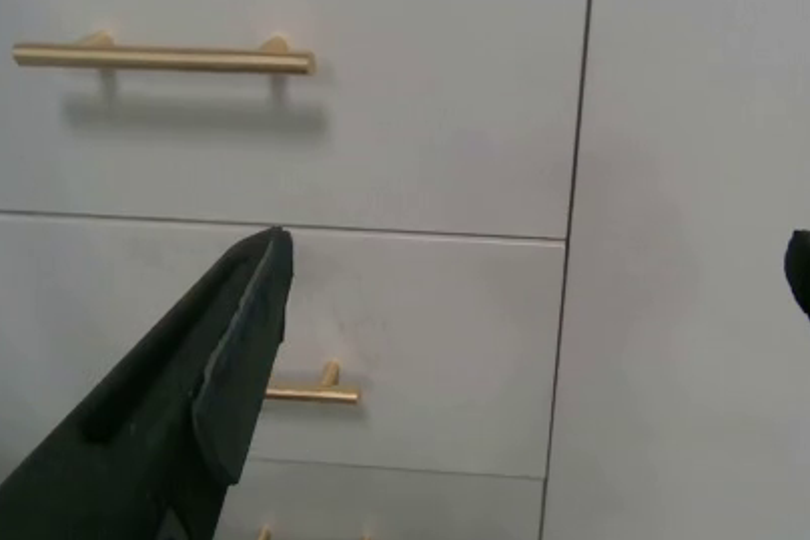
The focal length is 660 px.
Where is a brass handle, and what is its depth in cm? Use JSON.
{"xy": [91, 53], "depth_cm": 29.3}
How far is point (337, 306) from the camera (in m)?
0.40
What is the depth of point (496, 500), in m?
0.52
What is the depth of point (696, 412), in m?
0.44
